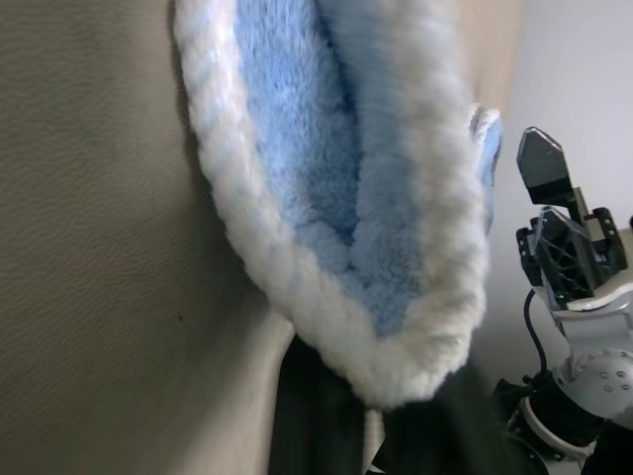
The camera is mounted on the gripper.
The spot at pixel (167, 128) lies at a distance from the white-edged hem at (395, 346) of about 5.0 cm.
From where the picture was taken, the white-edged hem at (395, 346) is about 5.7 cm away.
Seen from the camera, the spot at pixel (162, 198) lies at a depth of 6.7 cm.
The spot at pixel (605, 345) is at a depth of 28.8 cm.
